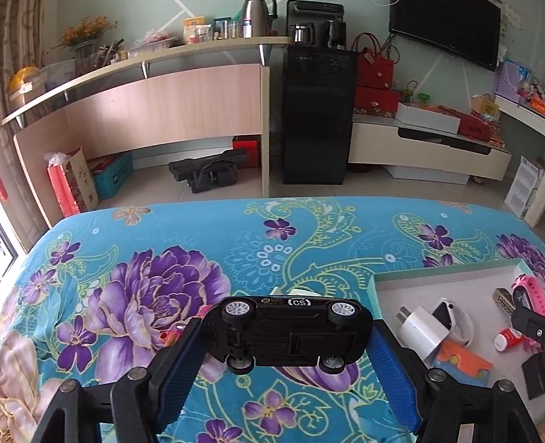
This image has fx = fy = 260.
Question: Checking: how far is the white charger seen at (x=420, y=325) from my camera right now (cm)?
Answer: 20.0 centimeters.

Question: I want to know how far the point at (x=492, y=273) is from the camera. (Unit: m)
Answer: Around 0.283 meters.

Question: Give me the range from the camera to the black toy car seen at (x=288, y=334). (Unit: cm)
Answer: That's 9.5 centimeters.

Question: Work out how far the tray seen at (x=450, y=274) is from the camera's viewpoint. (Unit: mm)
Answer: The camera is 278 millimeters from the tray seen at (x=450, y=274).

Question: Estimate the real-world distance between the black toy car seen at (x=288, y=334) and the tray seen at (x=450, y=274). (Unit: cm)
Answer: Approximately 29.2 centimeters.

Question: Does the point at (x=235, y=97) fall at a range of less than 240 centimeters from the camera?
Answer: Yes

